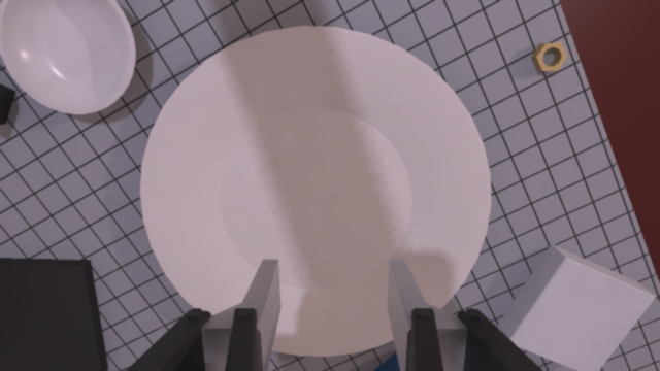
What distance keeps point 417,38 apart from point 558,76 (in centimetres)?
9.3

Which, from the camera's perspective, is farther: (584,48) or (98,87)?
(584,48)

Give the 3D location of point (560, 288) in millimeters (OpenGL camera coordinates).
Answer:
(156, -69, -290)

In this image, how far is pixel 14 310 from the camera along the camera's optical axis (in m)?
0.316

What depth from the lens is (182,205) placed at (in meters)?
0.287

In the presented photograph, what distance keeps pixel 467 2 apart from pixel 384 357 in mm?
259

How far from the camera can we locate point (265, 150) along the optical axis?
28.2 cm

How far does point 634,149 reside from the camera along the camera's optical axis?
3.575 feet

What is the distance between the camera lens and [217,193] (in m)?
0.291

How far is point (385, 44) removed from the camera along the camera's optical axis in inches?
9.83

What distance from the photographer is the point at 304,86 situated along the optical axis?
26.4cm

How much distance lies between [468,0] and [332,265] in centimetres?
19.3

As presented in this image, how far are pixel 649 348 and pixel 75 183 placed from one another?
1.444ft

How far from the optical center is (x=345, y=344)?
0.314 m

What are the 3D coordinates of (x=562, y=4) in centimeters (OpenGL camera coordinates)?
(53.7, 41.8, -99.0)

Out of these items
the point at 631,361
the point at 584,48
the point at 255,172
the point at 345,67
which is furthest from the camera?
the point at 584,48

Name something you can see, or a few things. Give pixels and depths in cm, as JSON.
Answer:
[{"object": "plate", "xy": [316, 182], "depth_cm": 28.8}, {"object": "bowl", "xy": [68, 52], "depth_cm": 26.5}, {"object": "nut", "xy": [557, 59], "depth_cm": 26.2}, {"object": "box", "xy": [574, 310], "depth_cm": 29.5}, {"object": "tile", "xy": [50, 316], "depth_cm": 31.7}]

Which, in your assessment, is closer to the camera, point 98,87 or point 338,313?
point 98,87
